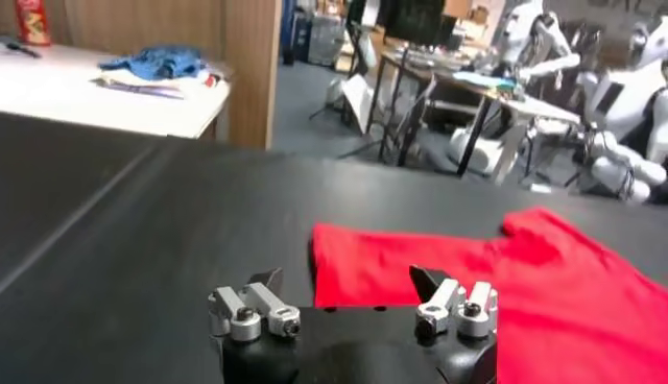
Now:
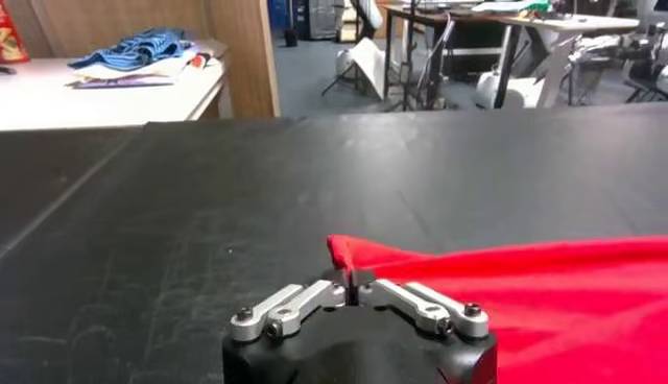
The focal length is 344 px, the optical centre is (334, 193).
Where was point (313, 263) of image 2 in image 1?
[288, 269]
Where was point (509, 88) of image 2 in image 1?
[477, 148]
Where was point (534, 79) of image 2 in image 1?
[498, 144]
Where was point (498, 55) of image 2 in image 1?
[472, 116]
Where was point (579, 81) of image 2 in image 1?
[538, 152]
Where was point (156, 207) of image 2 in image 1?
[177, 209]
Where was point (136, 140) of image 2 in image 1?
[158, 150]
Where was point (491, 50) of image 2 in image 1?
[467, 108]
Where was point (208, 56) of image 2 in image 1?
[218, 78]
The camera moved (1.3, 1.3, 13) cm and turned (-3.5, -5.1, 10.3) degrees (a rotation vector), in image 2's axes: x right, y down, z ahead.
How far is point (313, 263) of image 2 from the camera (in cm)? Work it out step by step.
Same point in image 1: (288, 269)
Lens distortion: small
With the camera's turn undone = (288, 269) rotated by (3.5, 5.1, -10.3) degrees = (331, 251)
Shift in x = 331 - 313 = 18 px
Pixels from centre = 331 - 334 = -3 px
Depth = (focal length * move right - pixels from centre * move ahead) / shift = (344 * 1.3 - (-3) * 13) / 18 = (447.2 - (-39)) / 18 = 486.2 / 18 = 27.0 cm
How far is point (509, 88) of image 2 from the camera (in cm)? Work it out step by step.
Same point in image 1: (477, 148)
Lens distortion: small
With the camera's turn undone = (477, 148) rotated by (3.5, 5.1, -10.3) degrees = (503, 95)
Shift in y = 95 - 88 = 7 px, too small to triangulate
Depth by eye: about 251.5 cm
